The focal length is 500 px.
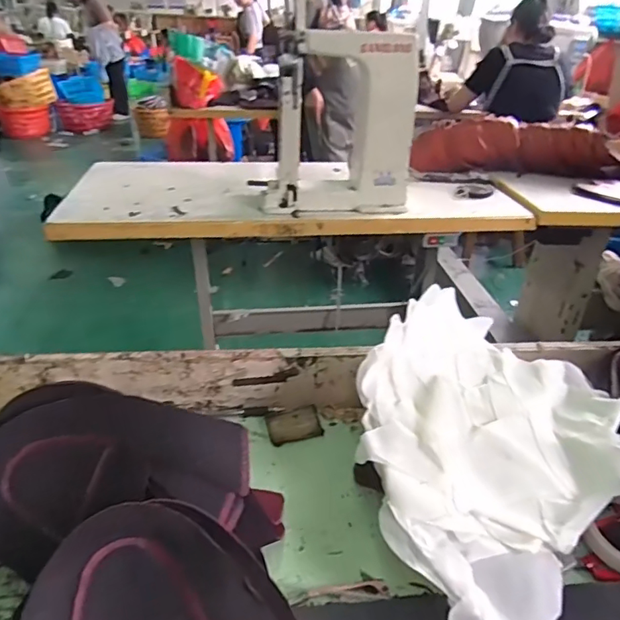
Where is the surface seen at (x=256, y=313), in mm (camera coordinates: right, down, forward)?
(-200, 14, 1882)

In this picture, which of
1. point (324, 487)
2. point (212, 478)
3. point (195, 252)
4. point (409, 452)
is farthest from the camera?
point (195, 252)

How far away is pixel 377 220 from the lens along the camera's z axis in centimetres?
129.2

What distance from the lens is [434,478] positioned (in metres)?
0.459

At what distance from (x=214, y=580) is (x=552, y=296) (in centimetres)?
170.1

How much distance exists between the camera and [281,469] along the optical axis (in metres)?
0.542

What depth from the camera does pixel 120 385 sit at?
1.914 feet

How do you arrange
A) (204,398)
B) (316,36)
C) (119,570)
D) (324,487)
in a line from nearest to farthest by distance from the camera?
(119,570), (324,487), (204,398), (316,36)

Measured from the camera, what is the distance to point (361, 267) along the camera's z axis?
1.669 m

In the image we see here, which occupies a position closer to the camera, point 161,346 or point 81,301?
point 161,346

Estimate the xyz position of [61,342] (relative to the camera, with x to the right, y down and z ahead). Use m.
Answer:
(-1.137, 0.147, 2.297)

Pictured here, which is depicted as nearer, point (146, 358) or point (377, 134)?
point (146, 358)

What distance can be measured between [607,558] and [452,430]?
0.171 m

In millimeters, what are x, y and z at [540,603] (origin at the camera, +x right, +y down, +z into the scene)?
(178, 227, 388)

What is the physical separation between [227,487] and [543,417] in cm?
32.6

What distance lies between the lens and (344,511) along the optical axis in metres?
0.504

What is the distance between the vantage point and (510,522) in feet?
1.431

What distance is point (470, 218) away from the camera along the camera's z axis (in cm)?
132.0

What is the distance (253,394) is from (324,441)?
10.4 cm

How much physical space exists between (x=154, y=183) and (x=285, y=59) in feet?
1.726

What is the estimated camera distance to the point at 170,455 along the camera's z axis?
1.411 feet

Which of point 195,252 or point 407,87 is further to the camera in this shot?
point 195,252

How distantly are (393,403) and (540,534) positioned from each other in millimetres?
173
